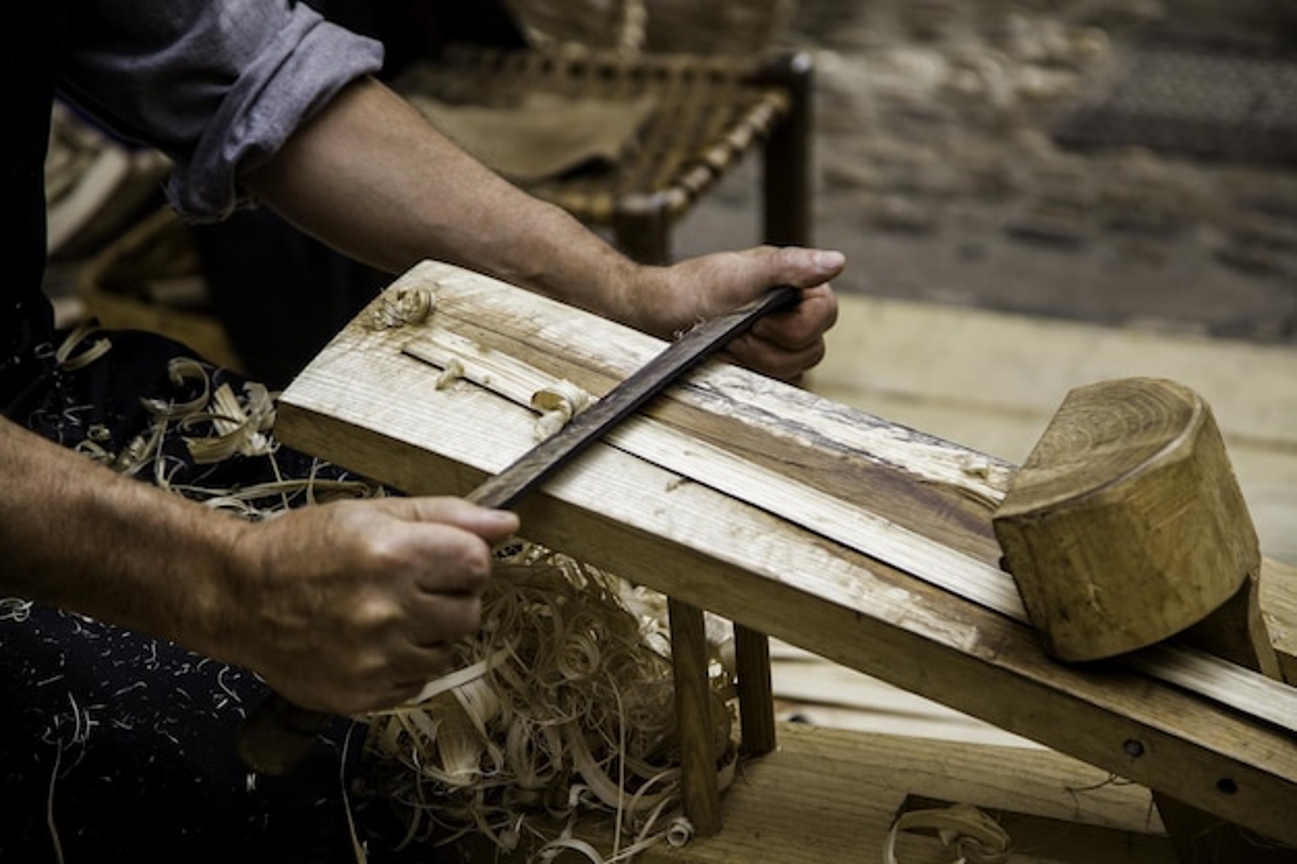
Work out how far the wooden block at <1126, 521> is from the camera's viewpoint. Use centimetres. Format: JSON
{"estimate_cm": 121.3}
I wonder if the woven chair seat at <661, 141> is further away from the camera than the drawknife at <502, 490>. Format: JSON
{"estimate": true}
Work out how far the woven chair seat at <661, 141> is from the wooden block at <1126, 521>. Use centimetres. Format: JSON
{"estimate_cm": 128.6}
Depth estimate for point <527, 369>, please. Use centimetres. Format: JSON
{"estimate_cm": 139.3}
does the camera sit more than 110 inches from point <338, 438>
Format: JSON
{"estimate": false}
